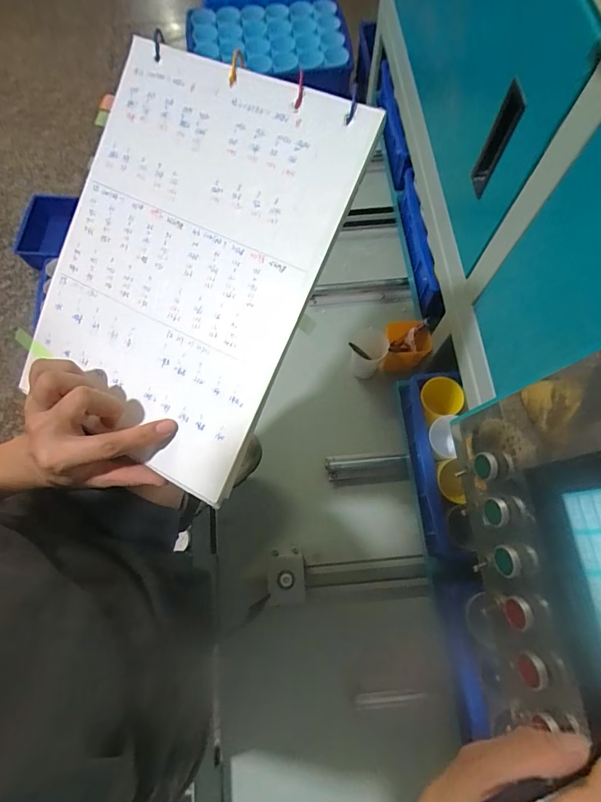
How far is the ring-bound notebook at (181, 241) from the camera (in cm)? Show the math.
Edge pixels: (282, 79), (151, 470)
Actual size ≈ 31.9 cm
Size in the image = √((282 - 151)² + (470 - 79)²) = 412 px
Focal length ≈ 400 px
Depth = focal length · actual size / size in the image = 400 · 31.9 / 412 = 31.0 cm
